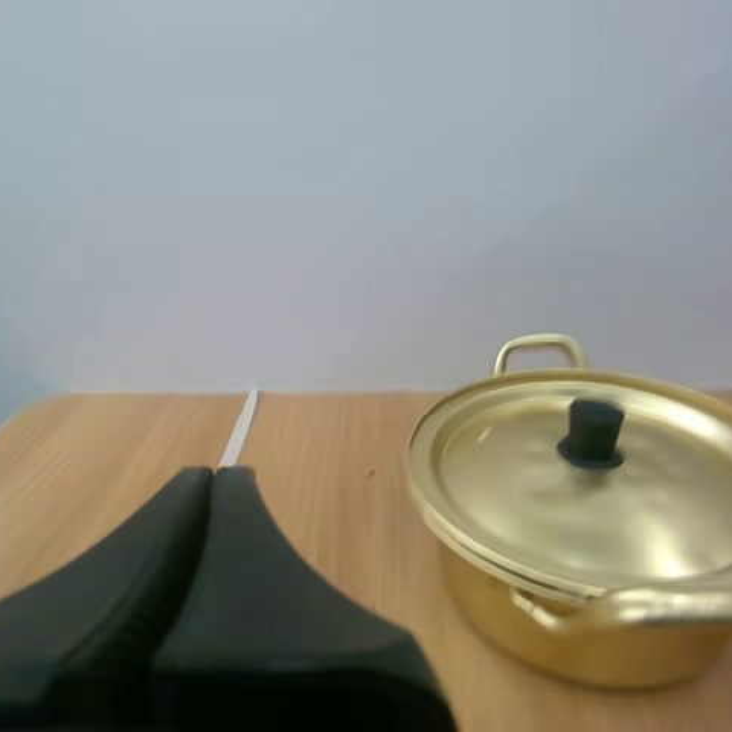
Which image direction, left or right, takes a centred tool toward the pot at (593, 499)?
right
If something struck the black knob at (587, 446) on its left as seen in the photo, would the black knob at (587, 446) move toward the edge or the middle of the frame?
the edge
To tow the black knob at (587, 446) toward the nearer side edge of the picture, do you pull it right?
yes
